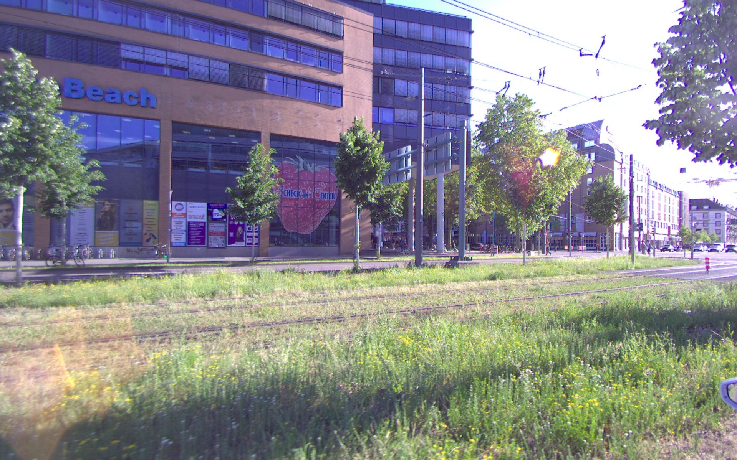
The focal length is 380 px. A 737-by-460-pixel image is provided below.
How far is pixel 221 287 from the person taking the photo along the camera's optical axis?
10.8 m

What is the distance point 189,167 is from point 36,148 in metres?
20.7

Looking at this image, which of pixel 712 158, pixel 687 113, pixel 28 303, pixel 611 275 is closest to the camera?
pixel 687 113

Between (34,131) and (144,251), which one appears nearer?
(34,131)

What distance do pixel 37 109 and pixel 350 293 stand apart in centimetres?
1032

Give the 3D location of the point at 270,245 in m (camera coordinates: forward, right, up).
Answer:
(33.45, -8.64, -1.34)

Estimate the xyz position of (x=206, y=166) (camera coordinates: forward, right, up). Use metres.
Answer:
(31.28, -13.35, 5.03)

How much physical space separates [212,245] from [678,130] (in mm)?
31179

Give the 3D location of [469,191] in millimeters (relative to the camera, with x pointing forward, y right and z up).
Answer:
(35299, 9404, 3450)

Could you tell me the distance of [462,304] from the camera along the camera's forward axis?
30.3ft

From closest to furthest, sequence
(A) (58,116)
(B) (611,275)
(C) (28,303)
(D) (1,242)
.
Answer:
(C) (28,303) → (A) (58,116) → (B) (611,275) → (D) (1,242)

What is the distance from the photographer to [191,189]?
30.7 m

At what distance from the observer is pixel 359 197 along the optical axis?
1660 centimetres

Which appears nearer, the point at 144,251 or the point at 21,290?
the point at 21,290

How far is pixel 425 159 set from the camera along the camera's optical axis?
22407 millimetres

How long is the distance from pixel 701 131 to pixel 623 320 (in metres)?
3.11

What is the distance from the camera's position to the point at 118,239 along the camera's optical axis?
28762mm

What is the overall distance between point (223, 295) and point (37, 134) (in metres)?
7.12

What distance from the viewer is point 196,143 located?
109 feet

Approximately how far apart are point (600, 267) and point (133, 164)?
32547 millimetres

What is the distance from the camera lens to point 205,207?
3110 centimetres

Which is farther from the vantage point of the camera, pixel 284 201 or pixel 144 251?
pixel 284 201

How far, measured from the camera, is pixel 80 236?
27826 millimetres
